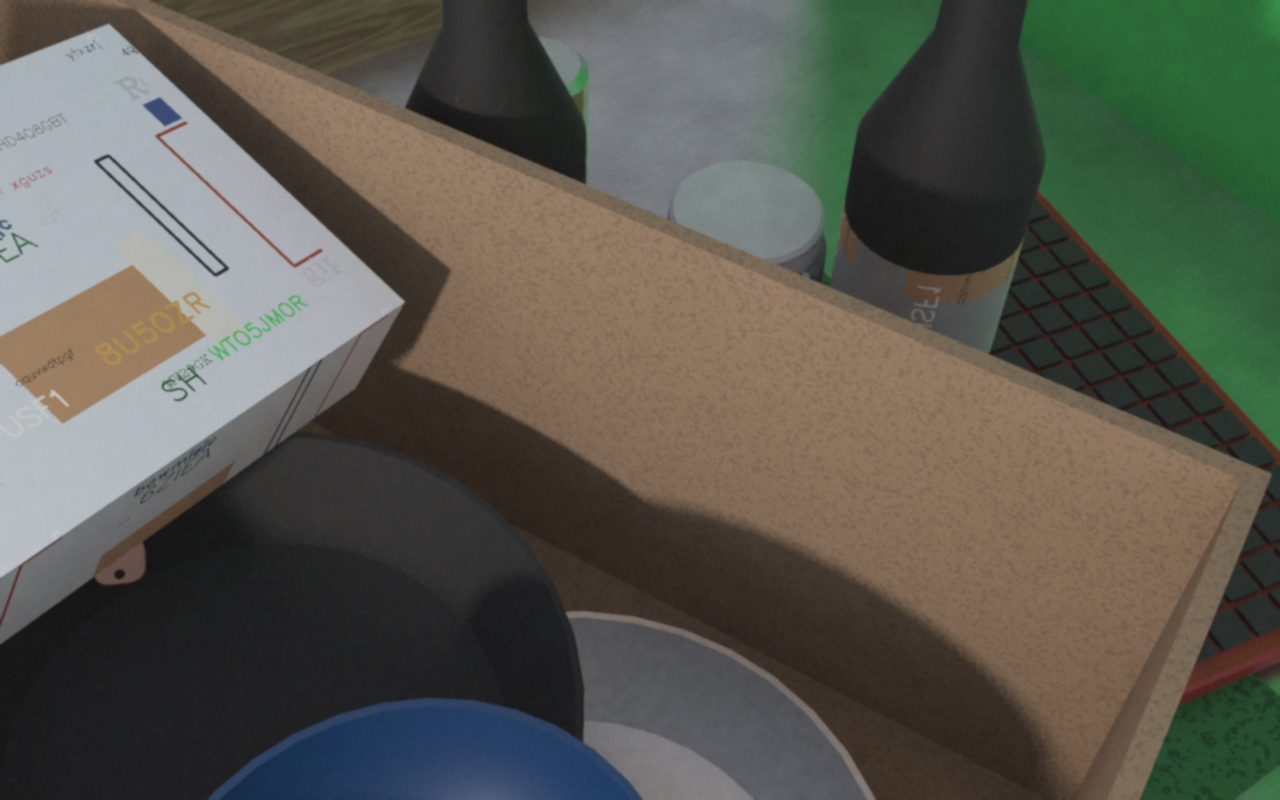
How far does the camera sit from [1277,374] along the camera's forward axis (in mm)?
794

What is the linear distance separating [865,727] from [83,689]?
1.032 ft

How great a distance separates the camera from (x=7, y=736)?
0.563 metres

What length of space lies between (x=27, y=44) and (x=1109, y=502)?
48.5cm

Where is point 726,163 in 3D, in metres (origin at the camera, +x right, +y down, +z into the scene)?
(0.039, -0.107, 0.686)

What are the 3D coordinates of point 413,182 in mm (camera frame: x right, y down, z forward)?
(-86, -83, 578)

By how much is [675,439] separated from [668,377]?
0.110 ft

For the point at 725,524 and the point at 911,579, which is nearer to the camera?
the point at 911,579

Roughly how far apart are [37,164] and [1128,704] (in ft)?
1.372

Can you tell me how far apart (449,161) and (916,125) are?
178mm

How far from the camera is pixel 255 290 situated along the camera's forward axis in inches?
21.32

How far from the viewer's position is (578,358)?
1.954 ft

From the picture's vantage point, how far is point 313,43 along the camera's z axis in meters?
1.049

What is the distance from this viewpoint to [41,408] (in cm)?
47.5

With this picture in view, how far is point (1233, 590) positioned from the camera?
0.679m

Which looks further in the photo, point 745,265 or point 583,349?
point 583,349

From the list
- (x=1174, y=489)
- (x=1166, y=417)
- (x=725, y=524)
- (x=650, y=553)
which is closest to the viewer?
(x=1174, y=489)

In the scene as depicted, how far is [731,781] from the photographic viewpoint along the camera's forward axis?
2.035 feet

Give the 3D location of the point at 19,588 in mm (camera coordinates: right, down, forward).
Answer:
(-187, 57, 458)

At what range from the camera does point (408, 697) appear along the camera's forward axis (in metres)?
0.581

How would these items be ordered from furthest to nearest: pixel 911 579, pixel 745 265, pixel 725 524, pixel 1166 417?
1. pixel 1166 417
2. pixel 725 524
3. pixel 911 579
4. pixel 745 265

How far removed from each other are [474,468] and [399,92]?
0.328m
